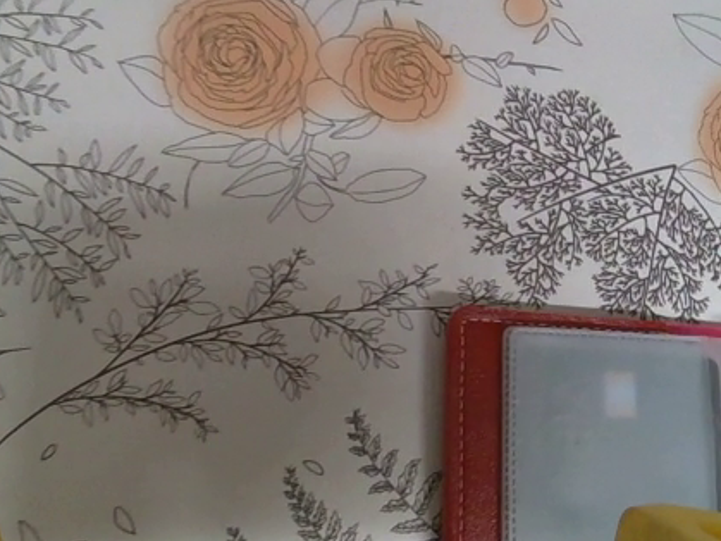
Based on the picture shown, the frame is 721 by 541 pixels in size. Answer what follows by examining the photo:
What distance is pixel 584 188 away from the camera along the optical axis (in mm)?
181

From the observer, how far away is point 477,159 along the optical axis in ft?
0.577

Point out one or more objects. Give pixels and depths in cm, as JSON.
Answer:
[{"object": "card holder", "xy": [616, 441], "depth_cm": 15.9}]

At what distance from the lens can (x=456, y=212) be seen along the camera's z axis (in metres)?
0.172

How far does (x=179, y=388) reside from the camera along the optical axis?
14.9 centimetres

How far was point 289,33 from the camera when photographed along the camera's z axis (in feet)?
0.563

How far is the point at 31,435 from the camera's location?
140 millimetres

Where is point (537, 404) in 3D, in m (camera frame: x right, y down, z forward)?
(0.041, 0.031, 0.156)

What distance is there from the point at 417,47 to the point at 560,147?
0.046m

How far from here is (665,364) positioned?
0.167 m

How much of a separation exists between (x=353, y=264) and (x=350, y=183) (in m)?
0.020

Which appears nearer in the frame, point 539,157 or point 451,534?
point 451,534

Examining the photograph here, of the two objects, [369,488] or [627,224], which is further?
[627,224]

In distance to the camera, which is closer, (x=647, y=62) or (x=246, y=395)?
(x=246, y=395)

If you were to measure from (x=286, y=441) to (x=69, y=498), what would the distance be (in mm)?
48

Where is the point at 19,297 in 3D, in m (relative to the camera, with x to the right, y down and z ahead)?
(-0.076, 0.006, 0.145)

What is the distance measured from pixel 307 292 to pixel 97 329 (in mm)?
49

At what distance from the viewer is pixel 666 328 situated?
0.175m
